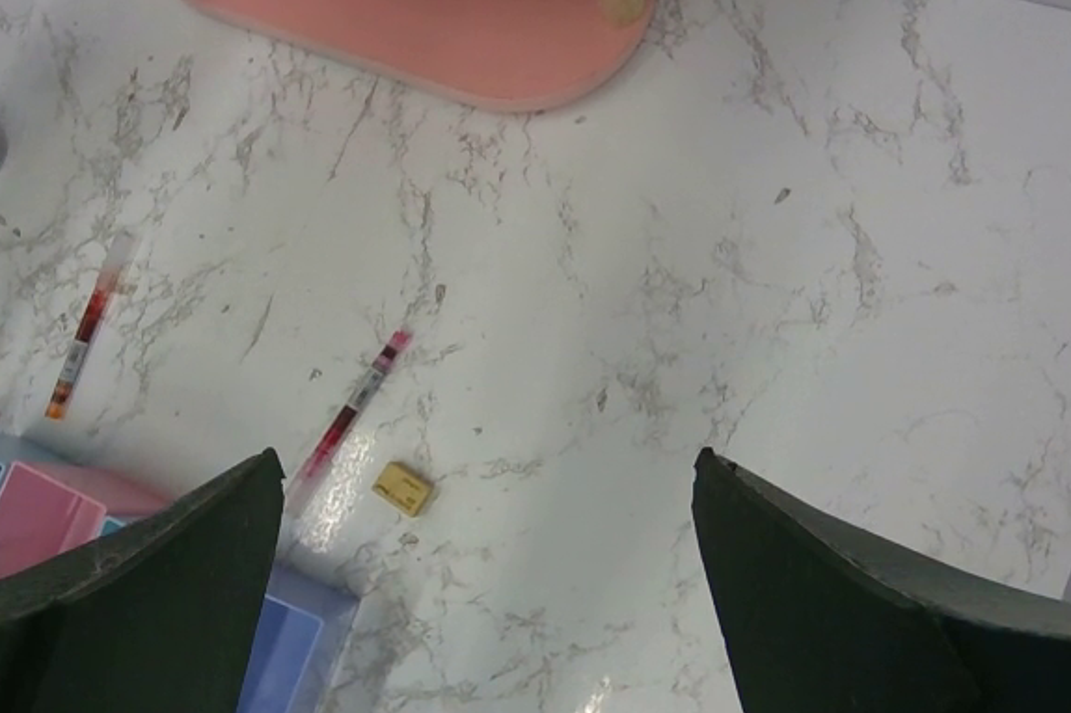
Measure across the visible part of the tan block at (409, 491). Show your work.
True span ≈ 3.8 cm
Edge pixels: (380, 472), (430, 505)
Span in the image = √((430 − 380)² + (505 − 472)²) = 60 px
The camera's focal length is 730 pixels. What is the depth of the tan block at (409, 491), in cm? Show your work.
Depth = focal length × true span ÷ span in the image = 730 × 3.8 ÷ 60 = 46.2 cm
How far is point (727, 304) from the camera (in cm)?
45.8
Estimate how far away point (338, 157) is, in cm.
52.0
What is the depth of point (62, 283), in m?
0.538
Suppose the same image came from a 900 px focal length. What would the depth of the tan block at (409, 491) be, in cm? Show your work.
Depth = focal length × true span ÷ span in the image = 900 × 3.8 ÷ 60 = 57.0 cm
